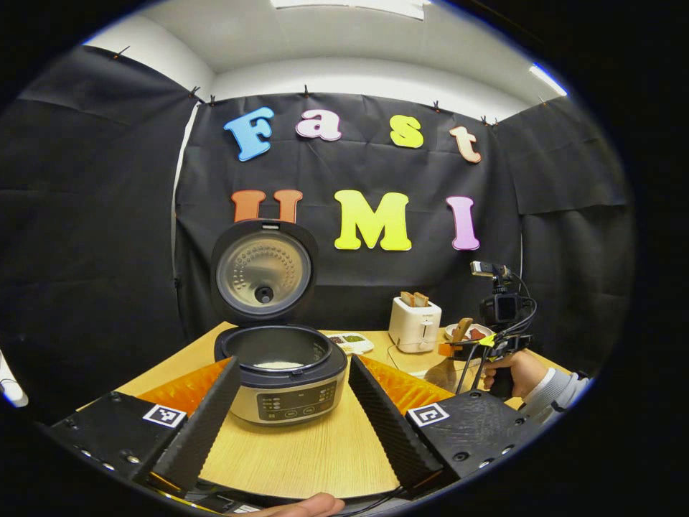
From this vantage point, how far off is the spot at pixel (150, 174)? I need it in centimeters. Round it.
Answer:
Depth: 67 centimeters.
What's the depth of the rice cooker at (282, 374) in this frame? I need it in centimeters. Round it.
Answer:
It's roughly 27 centimeters from the lens.
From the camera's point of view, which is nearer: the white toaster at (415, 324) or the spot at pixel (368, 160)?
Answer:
The white toaster at (415, 324) is the nearer one.
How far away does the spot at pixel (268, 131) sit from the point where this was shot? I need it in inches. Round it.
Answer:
37 inches, roughly.
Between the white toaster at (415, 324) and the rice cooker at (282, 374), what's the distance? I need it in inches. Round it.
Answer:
It's about 19 inches.
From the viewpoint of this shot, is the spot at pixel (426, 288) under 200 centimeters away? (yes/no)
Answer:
yes
